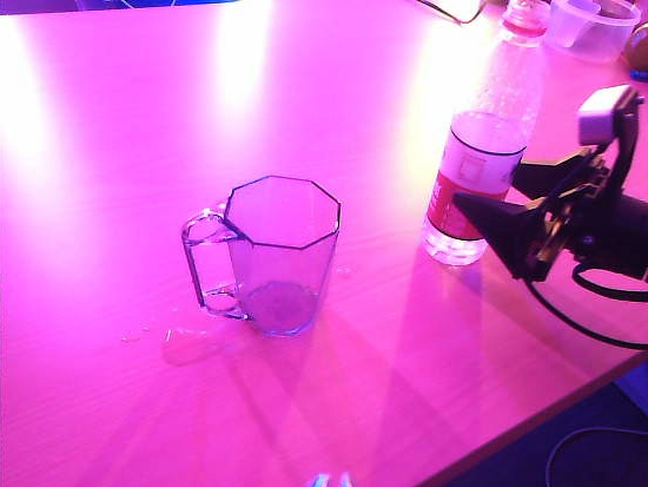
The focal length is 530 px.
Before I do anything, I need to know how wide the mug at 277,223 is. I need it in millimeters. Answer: 100 mm
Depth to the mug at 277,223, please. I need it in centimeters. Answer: 41.0 cm
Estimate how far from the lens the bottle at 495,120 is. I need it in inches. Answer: 16.1 in
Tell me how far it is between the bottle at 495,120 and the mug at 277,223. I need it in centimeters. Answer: 18.4 cm
